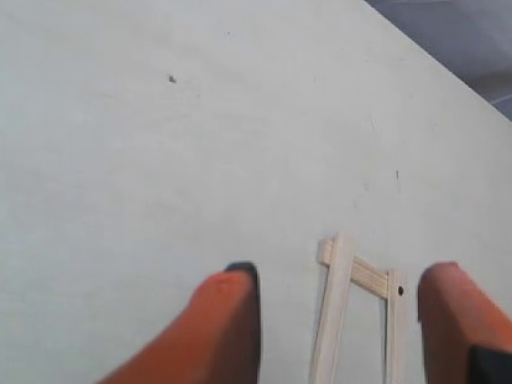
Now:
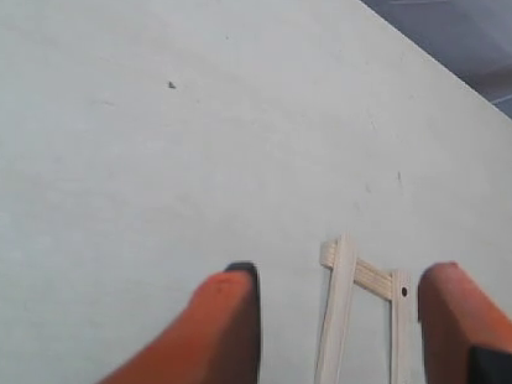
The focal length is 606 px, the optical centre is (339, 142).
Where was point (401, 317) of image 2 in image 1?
[397, 316]
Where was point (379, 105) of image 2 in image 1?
[378, 105]
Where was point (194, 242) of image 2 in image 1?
[192, 238]
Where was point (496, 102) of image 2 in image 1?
[495, 102]
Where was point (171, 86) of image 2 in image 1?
[172, 80]
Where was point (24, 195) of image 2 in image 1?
[23, 188]
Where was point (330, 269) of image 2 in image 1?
[327, 267]
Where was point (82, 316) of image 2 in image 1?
[79, 310]
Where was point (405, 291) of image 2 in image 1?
[401, 290]
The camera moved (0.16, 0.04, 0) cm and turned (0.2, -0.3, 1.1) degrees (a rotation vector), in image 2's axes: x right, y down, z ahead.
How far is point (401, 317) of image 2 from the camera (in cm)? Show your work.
Match in image 1: (397, 316)
Lens distortion: small
Without the rotation = (397, 316) rotated by (-0.2, 0.3, -1.1) degrees = (404, 317)
Shift in x = 404 − 401 = 3 px, too small to triangulate
Estimated depth ≈ 50.7 cm
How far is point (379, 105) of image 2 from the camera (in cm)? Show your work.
Match in image 1: (378, 105)
Lens distortion: small
Without the rotation = (378, 105) rotated by (-0.2, 0.3, -1.1) degrees = (380, 106)
Shift in x = 380 − 379 = 1 px, too small to triangulate
Estimated depth ≈ 60.7 cm
